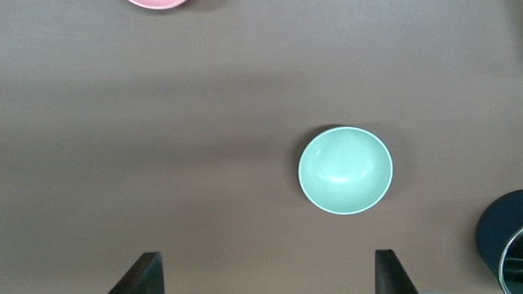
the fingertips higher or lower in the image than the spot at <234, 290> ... higher
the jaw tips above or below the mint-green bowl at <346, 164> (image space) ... below
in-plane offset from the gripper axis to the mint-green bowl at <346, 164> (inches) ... right 4, down 2
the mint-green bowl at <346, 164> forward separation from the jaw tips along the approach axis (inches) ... 16
